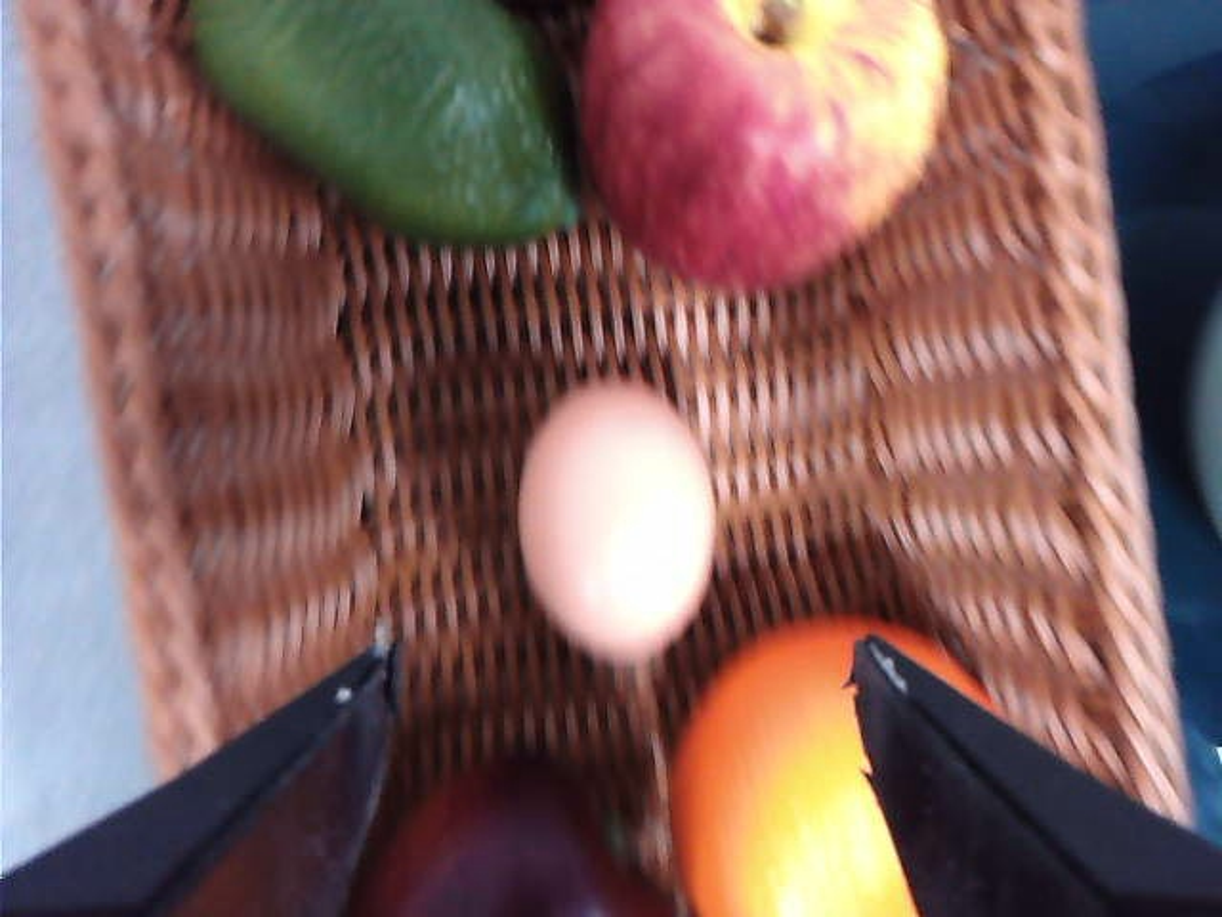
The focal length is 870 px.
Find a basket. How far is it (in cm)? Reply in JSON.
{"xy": [325, 390], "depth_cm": 20.4}
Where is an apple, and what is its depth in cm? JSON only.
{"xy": [757, 132], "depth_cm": 15.0}
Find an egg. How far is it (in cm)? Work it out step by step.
Pixel: (617, 514)
Endpoints: (616, 383), (616, 661)
Size in pixels = 661 − 383 = 278 px
True size ≈ 6.2 cm
Depth = focal length × true size ÷ size in pixels = 870 × 6.2 ÷ 278 = 19.4 cm
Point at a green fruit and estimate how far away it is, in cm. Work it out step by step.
Pixel: (422, 104)
Endpoints: (251, 121), (568, 121)
Size in pixels = 568 − 251 = 317 px
True size ≈ 6.1 cm
Depth = focal length × true size ÷ size in pixels = 870 × 6.1 ÷ 317 = 16.7 cm
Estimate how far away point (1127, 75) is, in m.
0.236
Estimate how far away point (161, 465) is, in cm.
15.8
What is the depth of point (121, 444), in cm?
15.6
